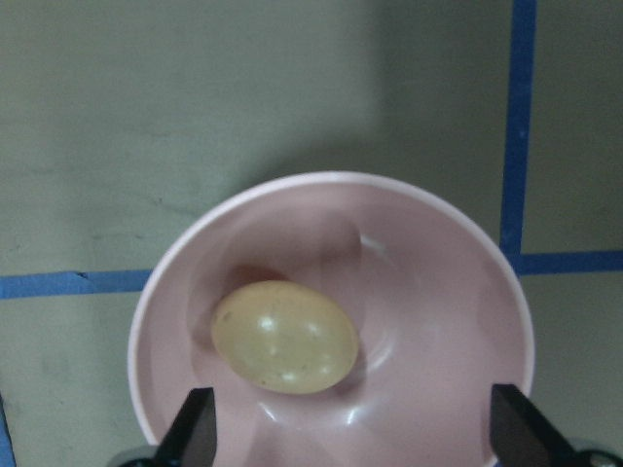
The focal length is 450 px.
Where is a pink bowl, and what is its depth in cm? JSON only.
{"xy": [429, 291], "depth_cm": 18.5}
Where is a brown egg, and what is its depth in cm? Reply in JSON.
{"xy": [282, 335], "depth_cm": 17.1}
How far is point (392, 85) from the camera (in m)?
0.184
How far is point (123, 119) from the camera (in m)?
0.184
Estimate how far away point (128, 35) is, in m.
0.177
